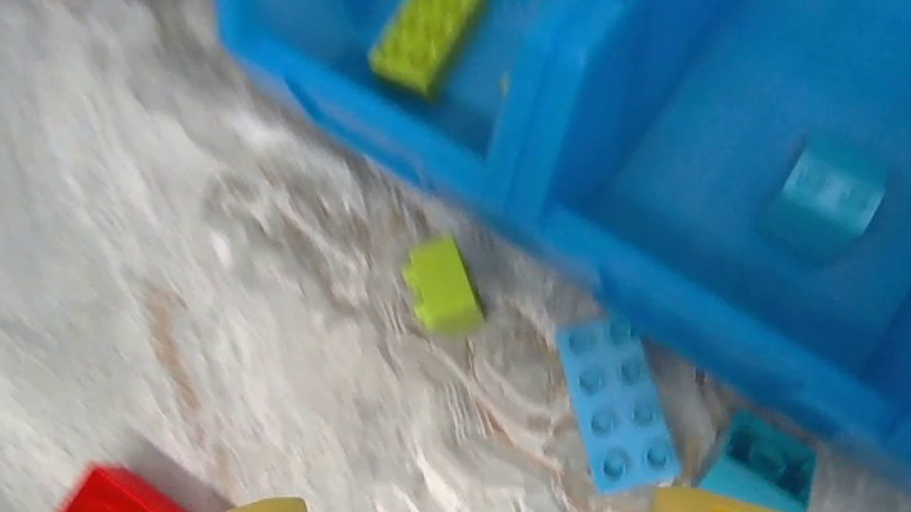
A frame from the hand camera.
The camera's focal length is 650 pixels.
(1) What's the overall length of the light-blue lego at column 631, row 454? [centimetres]
Solution: ~6.2 cm.
(2) Farther one, the small yellow-green lego at column 412, row 54 or the blue bin?
Solution: The small yellow-green lego.
(3) Does the light-blue lego at column 631, row 454 have a width larger than 7 cm?
Solution: No.
(4) Please report the distance between the lens and the light-blue lego at column 631, row 454. [centimetres]
Solution: ~23.9 cm.
